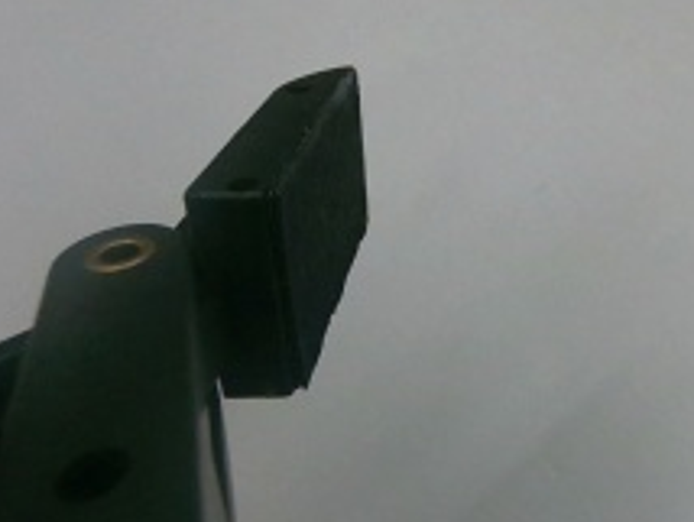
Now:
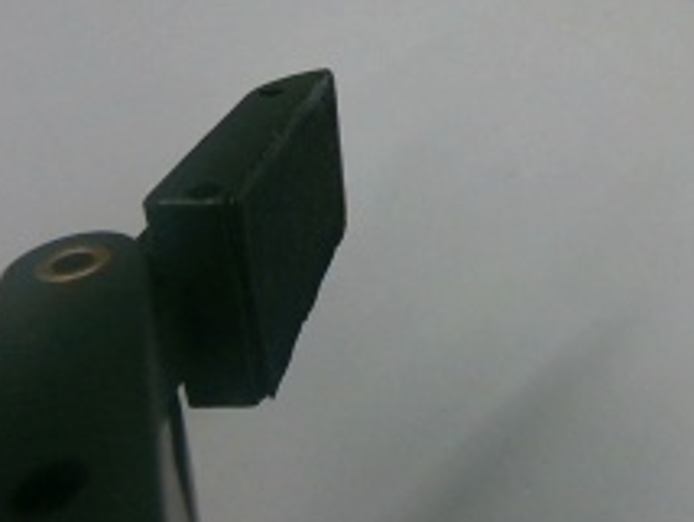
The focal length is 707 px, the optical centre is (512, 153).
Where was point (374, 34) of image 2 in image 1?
[396, 48]
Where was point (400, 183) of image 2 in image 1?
[422, 190]
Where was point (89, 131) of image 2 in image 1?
[123, 137]
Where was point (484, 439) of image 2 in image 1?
[504, 435]
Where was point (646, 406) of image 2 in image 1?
[660, 406]
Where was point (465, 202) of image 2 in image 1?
[484, 210]
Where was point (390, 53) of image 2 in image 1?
[411, 67]
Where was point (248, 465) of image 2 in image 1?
[278, 456]
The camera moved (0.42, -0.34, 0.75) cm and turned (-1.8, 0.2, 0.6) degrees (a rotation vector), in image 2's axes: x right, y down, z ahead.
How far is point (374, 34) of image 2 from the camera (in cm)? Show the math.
Match in image 1: (396, 48)
Lens distortion: small
Without the rotation = (396, 48) rotated by (1.8, -0.2, -0.6) degrees = (392, 26)
Parallax in x = 392 - 374 = 18 px
Pixels from centre = 392 - 512 = -120 px
Depth = (focal length * move right - pixels from centre * move ahead) / parallax = (707 * 0.42 - (-120) * 0.75) / 18 = (296.94 - (-90)) / 18 = 386.94 / 18 = 21.5 cm
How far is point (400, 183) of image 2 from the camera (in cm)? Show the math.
Match in image 1: (422, 190)
Lens distortion: small
Without the rotation = (422, 190) rotated by (1.8, -0.2, -0.6) degrees = (420, 169)
Parallax in x = 420 - 400 = 20 px
Pixels from centre = 420 - 512 = -92 px
Depth = (focal length * move right - pixels from centre * move ahead) / parallax = (707 * 0.42 - (-92) * 0.75) / 20 = (296.94 - (-69)) / 20 = 365.94 / 20 = 18.3 cm
